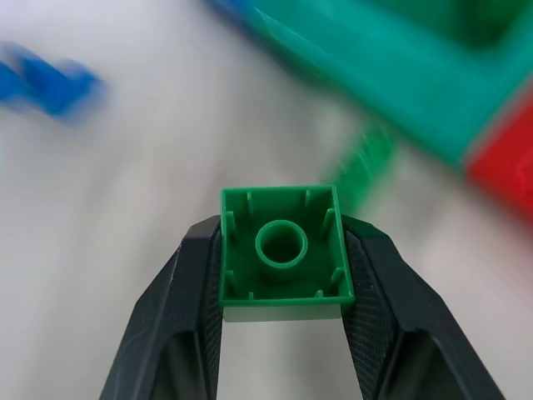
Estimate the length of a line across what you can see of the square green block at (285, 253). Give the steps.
Real span ≈ 3.3 cm
Edges: (283, 187), (287, 319)
Apparent span = √((287 − 283)² + (319 − 187)²) = 132 px
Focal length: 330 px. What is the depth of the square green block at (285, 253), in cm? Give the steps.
Distance from the camera = focal length × real span / apparent span = 330 × 3.3 / 132 = 8.2 cm
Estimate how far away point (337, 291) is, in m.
0.081
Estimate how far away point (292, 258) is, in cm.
9.2
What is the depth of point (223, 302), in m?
0.074
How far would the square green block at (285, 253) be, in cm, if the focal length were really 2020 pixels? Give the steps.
Distance from the camera = focal length × real span / apparent span = 2020 × 3.3 / 132 = 50.5 cm
